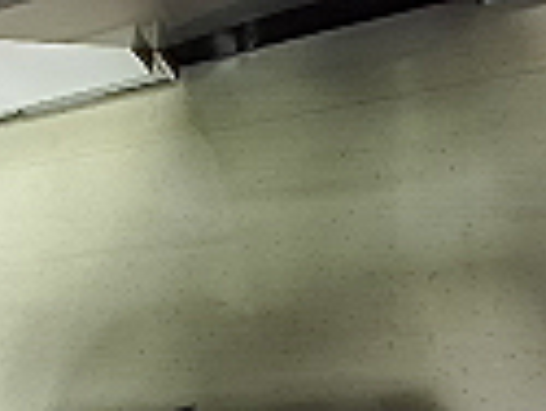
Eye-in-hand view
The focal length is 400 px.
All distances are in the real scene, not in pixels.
The Euclidean distance from the spot at pixel x=543, y=290 to the spot at pixel x=526, y=19 measures 43.3 cm.
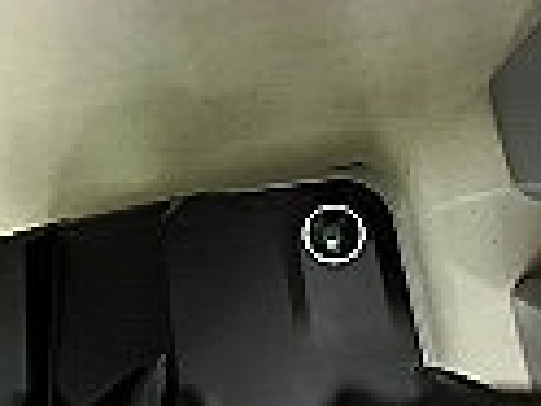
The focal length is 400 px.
The Euclidean distance from the spot at pixel x=338, y=329 to the spot at pixel x=338, y=189 measures 12.2 cm.
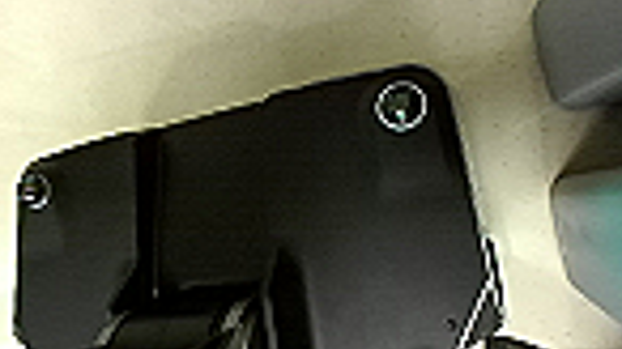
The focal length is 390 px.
The Euclidean distance from the spot at pixel x=504, y=61 to the spot at pixel x=445, y=295 measures 45.3 cm.
